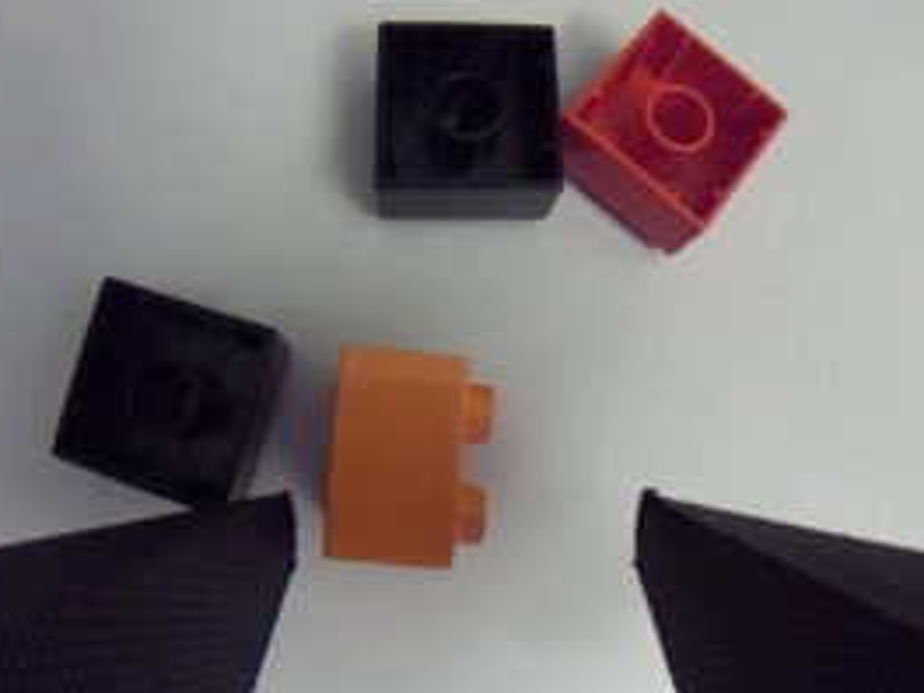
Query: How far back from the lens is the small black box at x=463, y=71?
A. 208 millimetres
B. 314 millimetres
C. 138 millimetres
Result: C. 138 millimetres
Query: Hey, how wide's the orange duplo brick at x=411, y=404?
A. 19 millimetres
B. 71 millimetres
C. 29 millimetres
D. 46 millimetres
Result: A. 19 millimetres
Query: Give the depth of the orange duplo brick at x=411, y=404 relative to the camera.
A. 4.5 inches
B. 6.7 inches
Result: A. 4.5 inches
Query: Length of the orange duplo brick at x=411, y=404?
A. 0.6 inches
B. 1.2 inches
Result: B. 1.2 inches
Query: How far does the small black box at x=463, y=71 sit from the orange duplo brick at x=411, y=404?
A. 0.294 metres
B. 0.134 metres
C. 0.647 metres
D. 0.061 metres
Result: D. 0.061 metres
